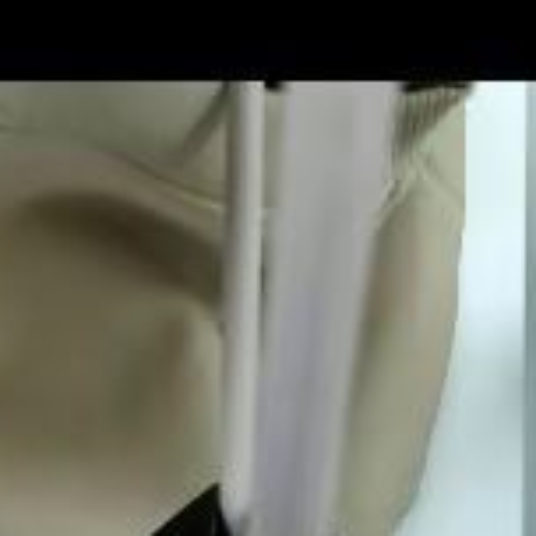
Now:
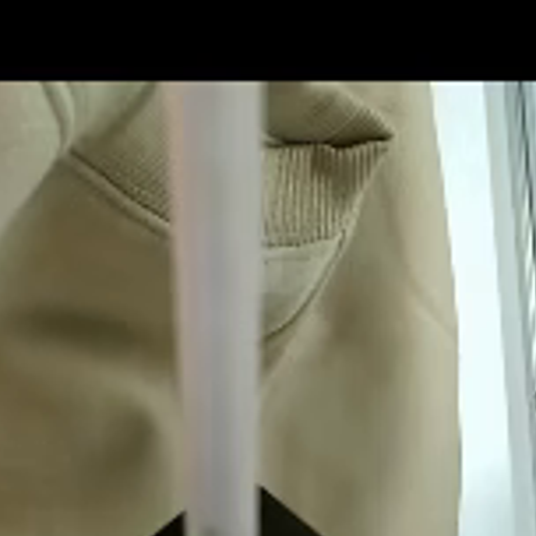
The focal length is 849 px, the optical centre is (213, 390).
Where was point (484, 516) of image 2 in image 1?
[489, 378]
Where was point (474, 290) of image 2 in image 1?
[494, 155]
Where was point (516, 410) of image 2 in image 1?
[534, 273]
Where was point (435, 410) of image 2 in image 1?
[432, 275]
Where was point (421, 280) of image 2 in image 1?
[428, 146]
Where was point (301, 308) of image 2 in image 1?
hidden
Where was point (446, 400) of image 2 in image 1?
[444, 264]
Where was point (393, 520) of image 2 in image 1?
[380, 377]
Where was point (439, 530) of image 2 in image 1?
[425, 388]
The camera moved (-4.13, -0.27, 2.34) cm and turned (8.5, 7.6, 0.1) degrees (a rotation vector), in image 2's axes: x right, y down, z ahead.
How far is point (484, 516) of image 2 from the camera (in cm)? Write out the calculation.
In image 1: (489, 378)
Lens distortion: small
With the camera's turn undone = (489, 378) rotated by (-8.5, -7.6, -0.1) degrees = (371, 503)
Disparity in x = 371 - 484 = -113 px
Pixels from centre = 371 - 213 = 158 px
Depth = (focal length × move right - pixels from centre × move ahead) / disparity = (849 × (-4.13) - 158 × 2.34) / (-113) = (-3506.37 - 369.72) / (-113) = -3876.09 / (-113) = 34.3 cm
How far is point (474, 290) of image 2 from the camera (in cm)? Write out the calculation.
In image 1: (494, 155)
Lens distortion: small
With the camera's turn undone = (494, 155) rotated by (-8.5, -7.6, -0.1) degrees = (367, 291)
Disparity in x = 367 - 474 = -107 px
Pixels from centre = 367 - 213 = 154 px
Depth = (focal length × move right - pixels from centre × move ahead) / disparity = (849 × (-4.13) - 154 × 2.34) / (-107) = (-3506.37 - 360.36) / (-107) = -3866.73 / (-107) = 36.1 cm
